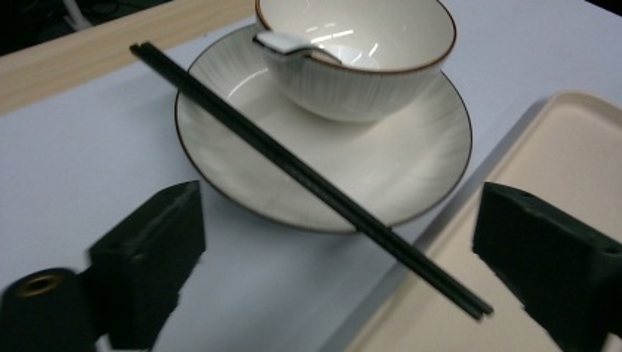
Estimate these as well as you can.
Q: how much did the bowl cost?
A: can't tell the price from a photo.
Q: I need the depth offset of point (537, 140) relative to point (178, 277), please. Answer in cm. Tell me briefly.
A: 16.0 centimeters more distance.
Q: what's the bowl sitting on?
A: a round plate
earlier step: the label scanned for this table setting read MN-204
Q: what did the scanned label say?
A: MN-204
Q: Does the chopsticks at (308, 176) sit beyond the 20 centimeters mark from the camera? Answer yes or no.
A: no
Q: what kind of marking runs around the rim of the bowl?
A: there's a thin brown line around the rim.
